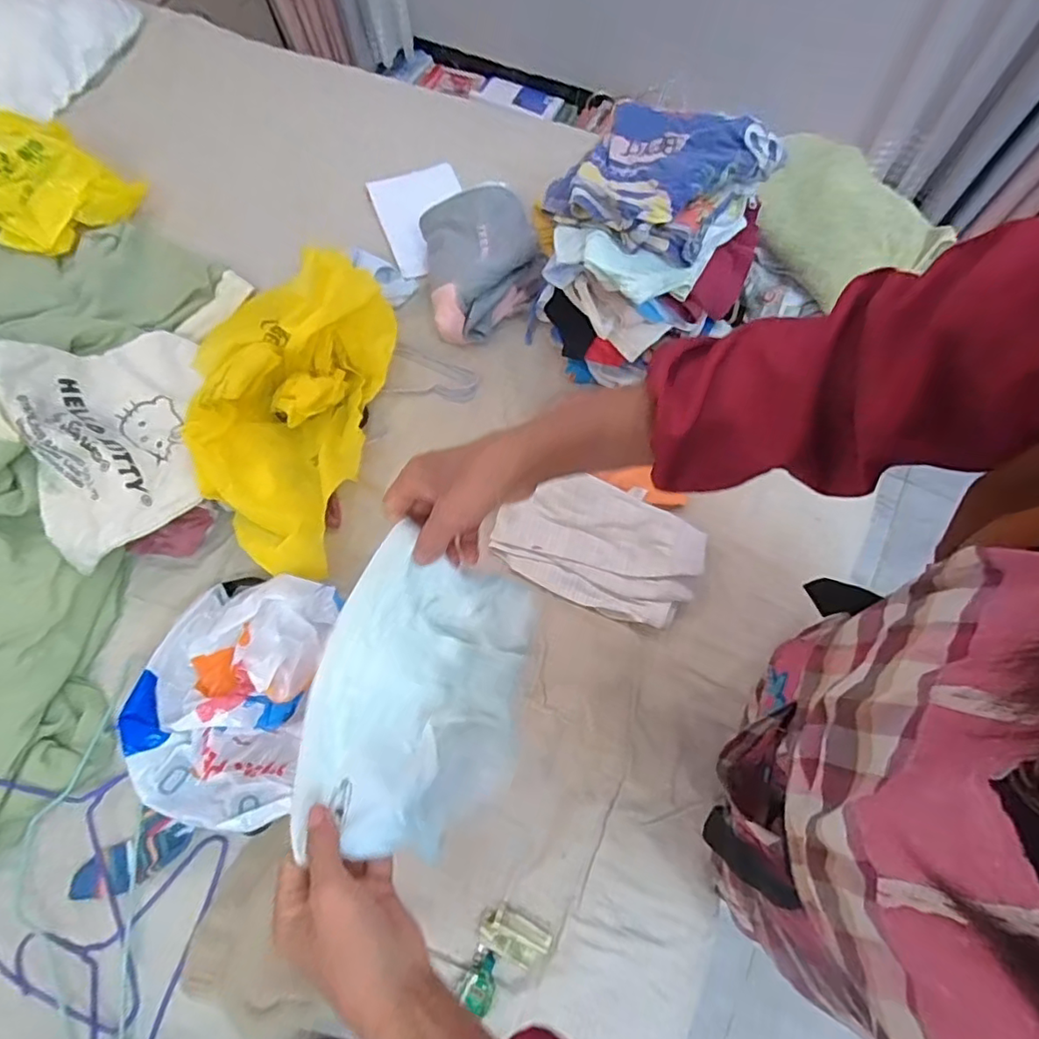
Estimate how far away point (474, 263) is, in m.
0.80
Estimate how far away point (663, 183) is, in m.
0.59
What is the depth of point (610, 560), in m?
0.71
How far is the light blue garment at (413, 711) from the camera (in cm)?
47.7
